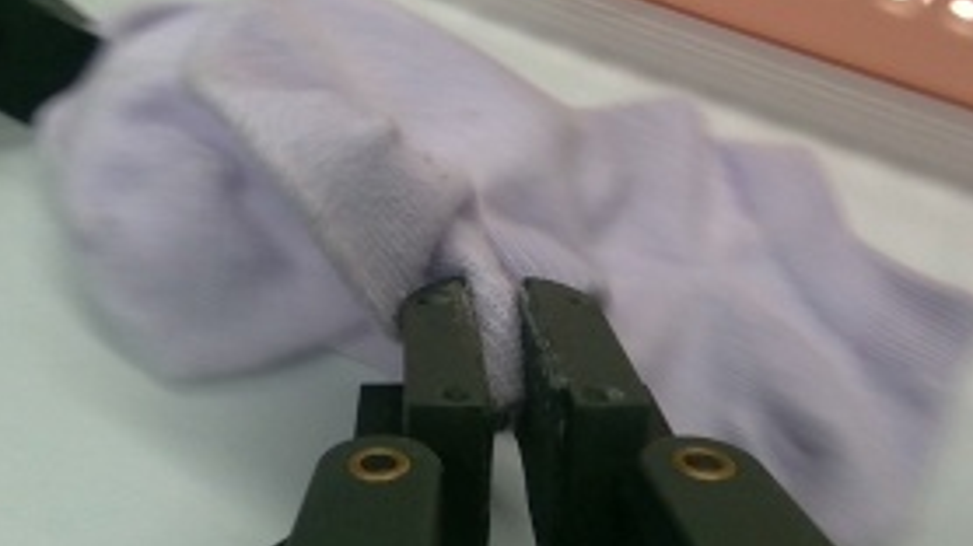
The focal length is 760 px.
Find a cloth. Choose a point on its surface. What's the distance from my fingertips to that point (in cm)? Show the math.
Where the fingertips would meet: at (492, 351), depth ~ 11.2 cm
Cloth: at (306, 159), depth ~ 10.2 cm
Forward = object depth - fingertip depth = 10.2 - 11.2 = -1.0 cm
Right of the fingertips ~ -2.6 cm
Down from the fingertips ~ -2.6 cm
Total distance = sqrt(forward**2 + right**2 + down**2) = sqrt((-1.0)**2 + (-2.6)**2 + (-2.6)**2) = 3.8 cm
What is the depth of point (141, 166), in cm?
12.2
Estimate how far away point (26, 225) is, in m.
0.149
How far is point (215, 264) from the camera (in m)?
0.115
